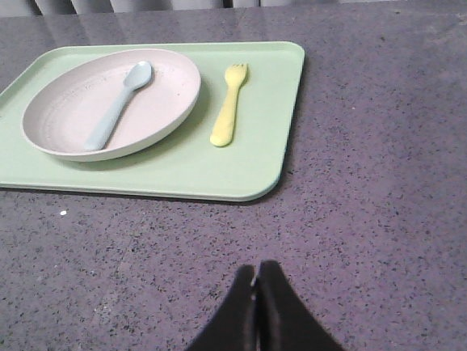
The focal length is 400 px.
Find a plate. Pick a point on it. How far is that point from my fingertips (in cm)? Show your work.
Where the fingertips would meet: at (266, 294), depth ≈ 11.7 cm
Plate: at (63, 113), depth ≈ 46.9 cm
Forward = object depth - fingertip depth = 46.9 - 11.7 = 35.2 cm
Right of the fingertips ≈ -22.8 cm
Down from the fingertips ≈ -11.5 cm
Total distance = √(forward² + right² + down²) = √(35.2² + (-22.8)² + (-11.5)²) = 43.5 cm
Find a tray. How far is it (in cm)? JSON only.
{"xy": [180, 167], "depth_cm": 38.5}
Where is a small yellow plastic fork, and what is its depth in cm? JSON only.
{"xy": [221, 137], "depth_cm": 40.3}
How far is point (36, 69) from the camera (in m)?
0.558
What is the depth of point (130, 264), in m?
0.318
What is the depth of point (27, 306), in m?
0.304
